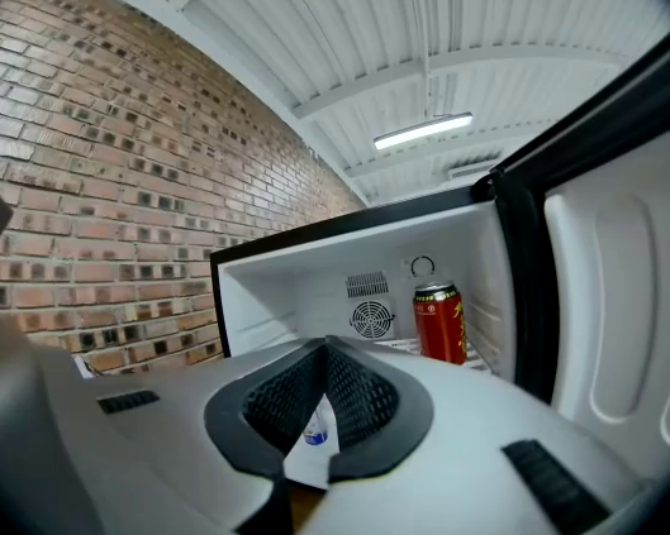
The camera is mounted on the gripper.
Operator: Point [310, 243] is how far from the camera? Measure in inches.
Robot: It's about 8.7 in away.
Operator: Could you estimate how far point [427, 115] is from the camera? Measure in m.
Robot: 1.546 m.
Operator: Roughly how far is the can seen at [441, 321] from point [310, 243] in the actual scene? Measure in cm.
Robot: That's roughly 18.6 cm.
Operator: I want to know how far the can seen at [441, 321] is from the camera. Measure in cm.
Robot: Maybe 21.8 cm.
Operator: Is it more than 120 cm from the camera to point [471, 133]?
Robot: yep
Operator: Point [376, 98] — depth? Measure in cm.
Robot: 145.6 cm, roughly.
